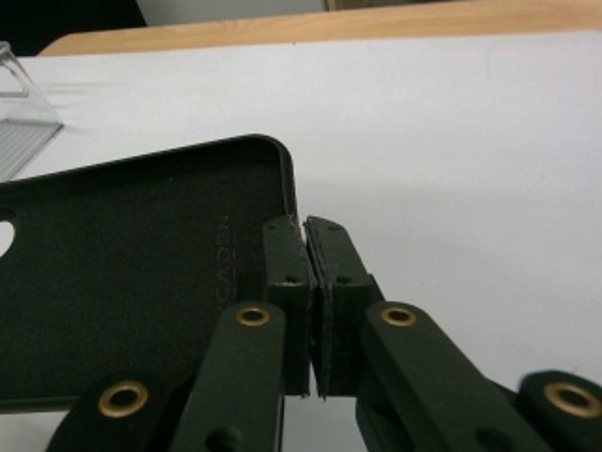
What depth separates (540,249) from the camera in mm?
177

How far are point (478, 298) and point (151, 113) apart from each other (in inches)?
10.52

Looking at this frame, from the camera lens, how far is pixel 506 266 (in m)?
0.18

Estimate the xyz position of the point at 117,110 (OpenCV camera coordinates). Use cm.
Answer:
(-15.5, -9.8, 33.2)

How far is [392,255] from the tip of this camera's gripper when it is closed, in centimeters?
8.8

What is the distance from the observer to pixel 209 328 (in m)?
0.09

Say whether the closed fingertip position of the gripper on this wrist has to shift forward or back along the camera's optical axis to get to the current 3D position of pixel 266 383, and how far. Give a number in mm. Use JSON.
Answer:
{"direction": "back", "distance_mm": 59}

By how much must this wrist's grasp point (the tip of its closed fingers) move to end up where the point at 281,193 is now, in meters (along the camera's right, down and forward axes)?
(-0.004, -0.015, -0.007)

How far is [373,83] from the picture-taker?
276 mm

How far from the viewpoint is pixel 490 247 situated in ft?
0.60

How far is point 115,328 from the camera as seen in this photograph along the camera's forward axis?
95 mm

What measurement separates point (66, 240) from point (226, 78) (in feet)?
0.78

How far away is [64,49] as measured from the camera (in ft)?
1.60

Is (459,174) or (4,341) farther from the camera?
(459,174)

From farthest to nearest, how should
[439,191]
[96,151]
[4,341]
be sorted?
[96,151]
[439,191]
[4,341]

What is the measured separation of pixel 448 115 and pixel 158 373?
213 millimetres

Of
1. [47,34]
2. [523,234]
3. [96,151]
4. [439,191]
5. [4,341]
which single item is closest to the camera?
[4,341]

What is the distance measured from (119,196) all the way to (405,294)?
0.12 metres

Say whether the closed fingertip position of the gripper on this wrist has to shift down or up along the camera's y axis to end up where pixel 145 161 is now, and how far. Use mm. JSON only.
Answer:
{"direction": "up", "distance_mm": 26}

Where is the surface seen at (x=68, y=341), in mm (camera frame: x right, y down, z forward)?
(-57, 29, 95)

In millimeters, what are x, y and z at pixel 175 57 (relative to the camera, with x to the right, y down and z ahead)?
(-116, -156, 369)

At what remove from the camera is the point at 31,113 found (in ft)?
1.02

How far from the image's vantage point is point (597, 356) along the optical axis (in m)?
0.15

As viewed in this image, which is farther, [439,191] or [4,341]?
[439,191]

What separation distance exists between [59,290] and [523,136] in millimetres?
221

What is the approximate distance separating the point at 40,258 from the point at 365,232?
0.14m

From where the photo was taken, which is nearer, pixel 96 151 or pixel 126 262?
pixel 126 262
